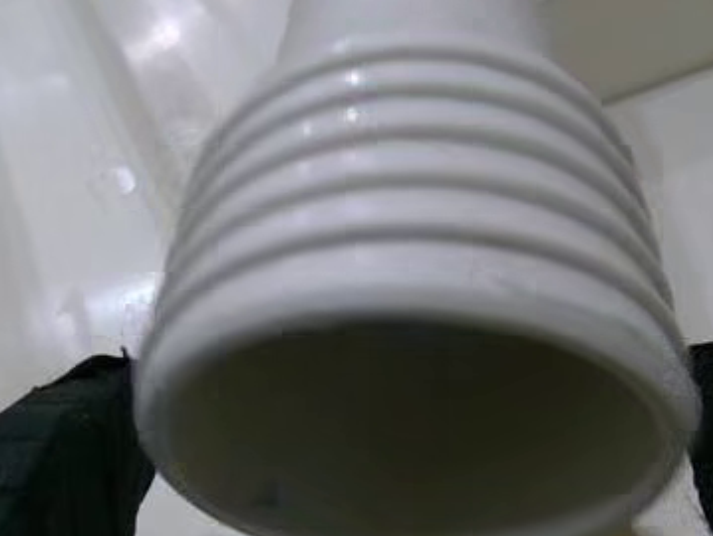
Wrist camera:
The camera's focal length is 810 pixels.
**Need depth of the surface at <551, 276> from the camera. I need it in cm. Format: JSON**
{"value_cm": 6.5}

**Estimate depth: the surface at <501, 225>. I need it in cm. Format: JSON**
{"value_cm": 6.5}

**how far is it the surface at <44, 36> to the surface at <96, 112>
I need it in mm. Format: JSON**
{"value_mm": 45}

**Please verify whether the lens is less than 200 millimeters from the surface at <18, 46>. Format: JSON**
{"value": false}

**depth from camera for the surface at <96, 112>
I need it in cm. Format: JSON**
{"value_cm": 22.1}

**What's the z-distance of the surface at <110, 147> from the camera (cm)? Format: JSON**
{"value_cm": 21.0}

